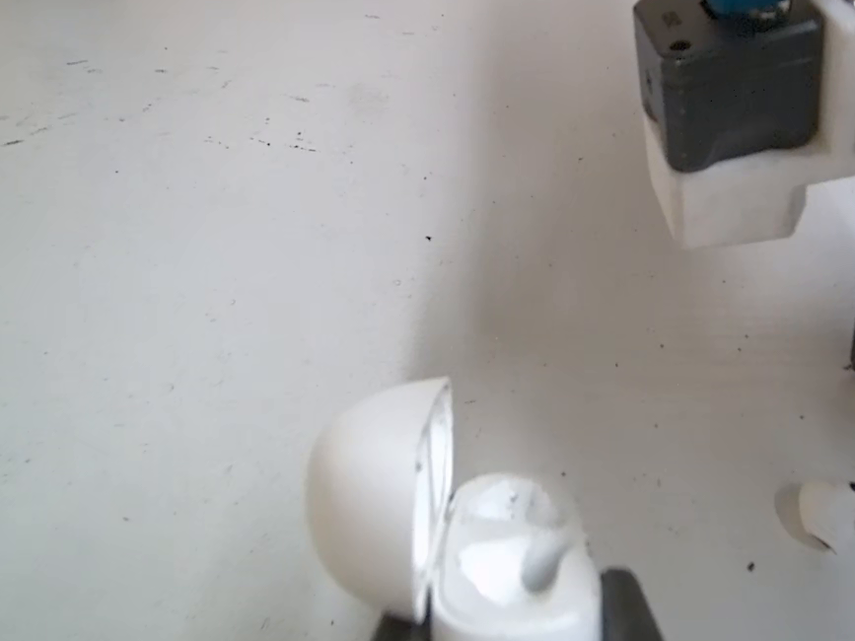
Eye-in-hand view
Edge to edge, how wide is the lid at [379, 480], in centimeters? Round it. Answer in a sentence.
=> The real-world width of the lid at [379, 480] is close to 2 centimeters.
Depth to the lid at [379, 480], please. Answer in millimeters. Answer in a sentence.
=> The lid at [379, 480] is at a depth of 81 millimeters.
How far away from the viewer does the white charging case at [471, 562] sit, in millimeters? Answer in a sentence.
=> Looking through the camera, the white charging case at [471, 562] is about 78 millimeters away.
